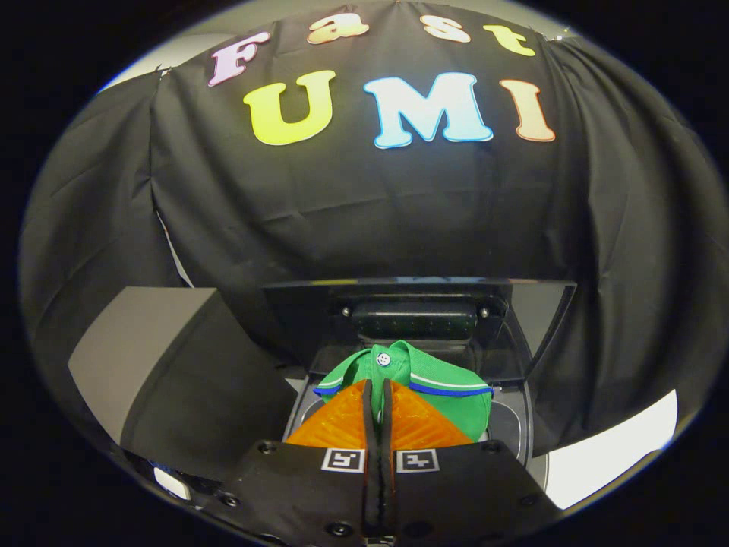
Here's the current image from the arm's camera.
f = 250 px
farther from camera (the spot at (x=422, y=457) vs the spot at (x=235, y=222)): spot at (x=235, y=222)
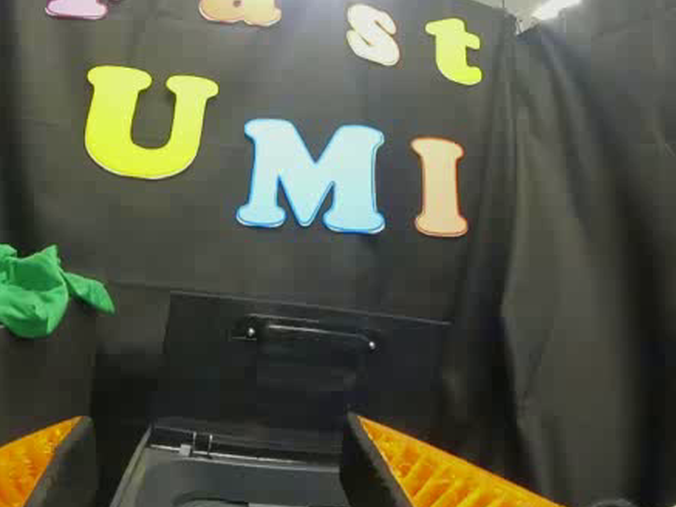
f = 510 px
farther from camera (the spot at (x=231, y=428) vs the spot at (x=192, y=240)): spot at (x=192, y=240)
